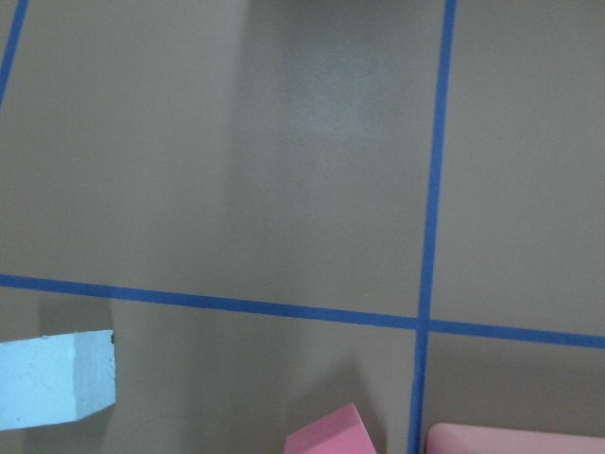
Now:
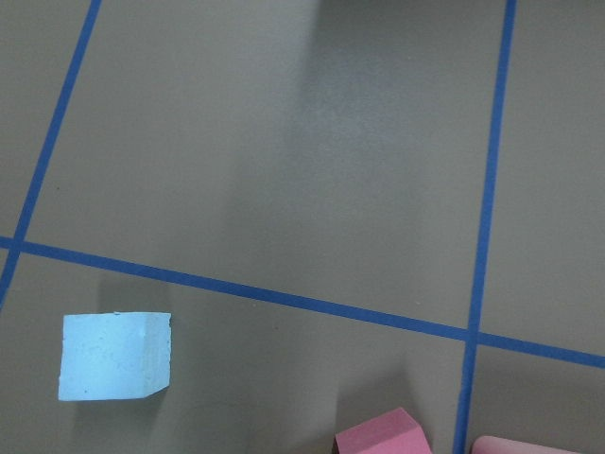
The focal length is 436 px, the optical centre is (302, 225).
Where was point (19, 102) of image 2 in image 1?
out of view
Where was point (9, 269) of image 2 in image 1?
out of view
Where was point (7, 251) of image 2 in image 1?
out of view
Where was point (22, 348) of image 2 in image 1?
out of view
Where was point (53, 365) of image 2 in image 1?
out of view
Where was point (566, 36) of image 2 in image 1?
out of view
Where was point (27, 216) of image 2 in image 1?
out of view
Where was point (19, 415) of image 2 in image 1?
out of view
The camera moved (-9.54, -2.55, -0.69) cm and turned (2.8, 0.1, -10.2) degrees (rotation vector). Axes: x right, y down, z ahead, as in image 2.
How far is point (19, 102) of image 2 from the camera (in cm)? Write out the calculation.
Same point in image 1: out of view, so can't triangulate
Depth by eye ≈ 40.2 cm
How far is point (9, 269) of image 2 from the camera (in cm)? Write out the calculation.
Same point in image 1: out of view, so can't triangulate
Depth by eye ≈ 37.5 cm
